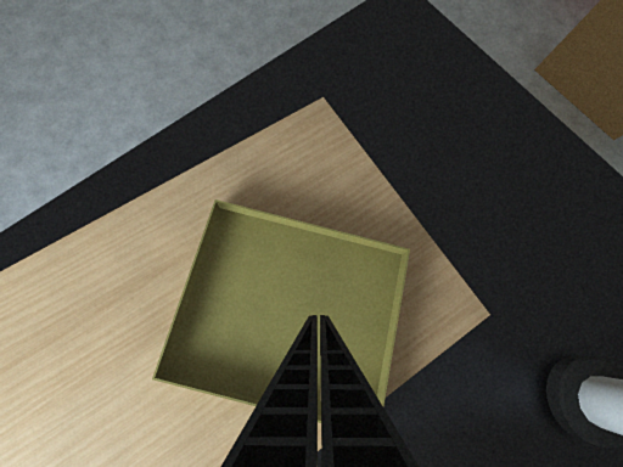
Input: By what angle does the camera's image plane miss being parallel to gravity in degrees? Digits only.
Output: 74
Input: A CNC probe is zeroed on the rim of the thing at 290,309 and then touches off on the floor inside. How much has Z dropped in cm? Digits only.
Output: 2
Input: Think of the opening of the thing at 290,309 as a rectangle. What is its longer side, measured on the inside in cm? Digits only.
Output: 23
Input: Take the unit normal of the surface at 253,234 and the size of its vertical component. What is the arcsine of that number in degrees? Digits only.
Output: 90
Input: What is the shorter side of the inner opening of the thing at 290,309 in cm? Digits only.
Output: 19
